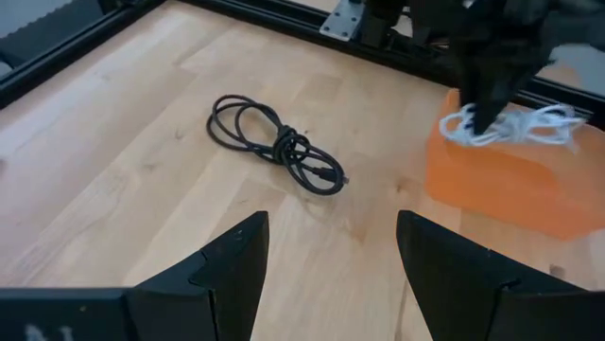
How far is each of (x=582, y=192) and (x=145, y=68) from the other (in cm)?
52.8

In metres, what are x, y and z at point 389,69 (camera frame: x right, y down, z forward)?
(0.132, -0.161, 0.474)

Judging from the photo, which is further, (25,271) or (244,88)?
(244,88)

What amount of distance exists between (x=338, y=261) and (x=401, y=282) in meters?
0.06

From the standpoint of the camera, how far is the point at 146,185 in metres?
0.32

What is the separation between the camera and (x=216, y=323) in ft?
0.19

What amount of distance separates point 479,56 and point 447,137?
3.03 inches

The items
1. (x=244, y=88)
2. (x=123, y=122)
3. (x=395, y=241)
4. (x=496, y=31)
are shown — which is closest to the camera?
(x=496, y=31)

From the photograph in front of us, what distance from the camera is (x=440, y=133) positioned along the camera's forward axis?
321 millimetres

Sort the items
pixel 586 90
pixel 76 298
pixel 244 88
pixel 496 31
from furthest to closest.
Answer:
pixel 586 90, pixel 244 88, pixel 496 31, pixel 76 298

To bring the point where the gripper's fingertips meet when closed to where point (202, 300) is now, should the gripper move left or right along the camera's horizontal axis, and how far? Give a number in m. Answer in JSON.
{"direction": "left", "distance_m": 0.028}

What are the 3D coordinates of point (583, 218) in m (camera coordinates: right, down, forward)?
(0.271, 0.044, 0.294)

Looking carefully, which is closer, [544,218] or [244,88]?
[544,218]

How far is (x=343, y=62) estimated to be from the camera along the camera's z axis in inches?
18.59

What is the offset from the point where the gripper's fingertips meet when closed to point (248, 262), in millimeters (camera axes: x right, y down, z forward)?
(-25, 4, -32)

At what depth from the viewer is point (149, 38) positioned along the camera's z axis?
45.9cm

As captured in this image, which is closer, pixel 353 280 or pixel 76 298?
pixel 76 298

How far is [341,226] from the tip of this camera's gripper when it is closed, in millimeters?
206

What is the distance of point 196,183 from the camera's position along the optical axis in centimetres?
32.3

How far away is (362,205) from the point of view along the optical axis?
328 millimetres

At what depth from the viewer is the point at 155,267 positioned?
0.885ft

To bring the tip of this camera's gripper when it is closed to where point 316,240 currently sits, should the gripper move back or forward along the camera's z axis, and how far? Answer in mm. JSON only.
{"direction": "forward", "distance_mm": 190}

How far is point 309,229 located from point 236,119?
0.512 ft

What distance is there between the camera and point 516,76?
0.25m

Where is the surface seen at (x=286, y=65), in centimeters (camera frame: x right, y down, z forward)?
(-2.7, -15.9, 45.4)

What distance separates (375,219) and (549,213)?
0.565ft

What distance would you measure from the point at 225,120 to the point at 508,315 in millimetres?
361
